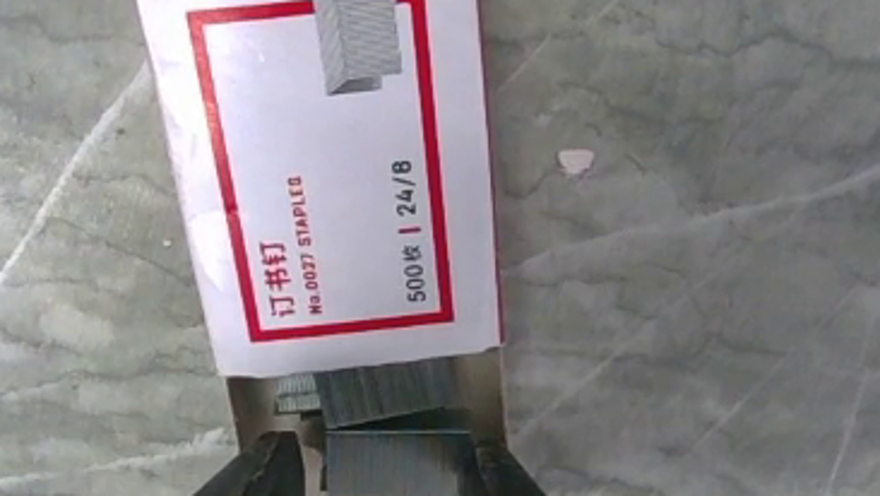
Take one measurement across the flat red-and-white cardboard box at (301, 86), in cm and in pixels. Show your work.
True span ≈ 3.8 cm
Endpoints: (158, 104), (481, 65)
Span in pixels = sqrt((481 - 158)^2 + (104 - 65)^2) = 325 px
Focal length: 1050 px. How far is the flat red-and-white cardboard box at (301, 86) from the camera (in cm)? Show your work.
Distance from the camera = focal length * true span / span in pixels = 1050 * 3.8 / 325 = 12.3 cm
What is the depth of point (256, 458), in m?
0.132
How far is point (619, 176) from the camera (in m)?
0.142
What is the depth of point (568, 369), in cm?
15.5
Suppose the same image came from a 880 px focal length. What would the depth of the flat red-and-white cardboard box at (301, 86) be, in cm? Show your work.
Distance from the camera = focal length * true span / span in pixels = 880 * 3.8 / 325 = 10.3 cm
